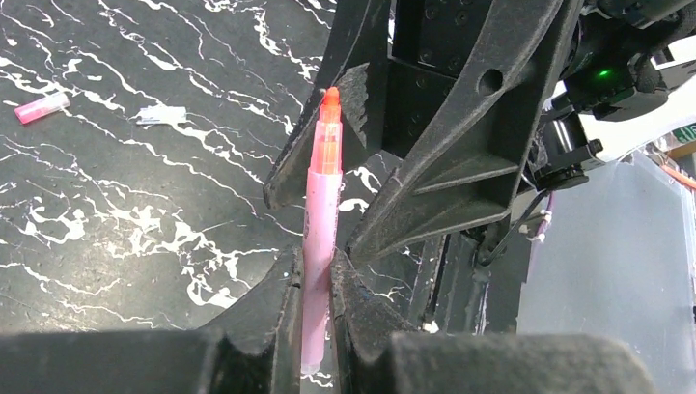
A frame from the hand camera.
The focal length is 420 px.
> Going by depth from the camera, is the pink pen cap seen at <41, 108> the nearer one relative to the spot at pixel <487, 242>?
Yes.
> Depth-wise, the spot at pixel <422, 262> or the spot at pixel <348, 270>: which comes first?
spot at pixel <348, 270>
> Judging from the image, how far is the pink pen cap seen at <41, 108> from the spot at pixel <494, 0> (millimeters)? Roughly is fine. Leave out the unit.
352
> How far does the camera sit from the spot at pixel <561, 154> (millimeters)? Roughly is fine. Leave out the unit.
463
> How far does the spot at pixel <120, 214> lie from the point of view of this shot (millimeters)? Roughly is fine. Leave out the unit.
335
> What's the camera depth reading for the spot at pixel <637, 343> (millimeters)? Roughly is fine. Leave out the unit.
622
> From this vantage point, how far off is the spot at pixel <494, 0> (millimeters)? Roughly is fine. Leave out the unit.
143
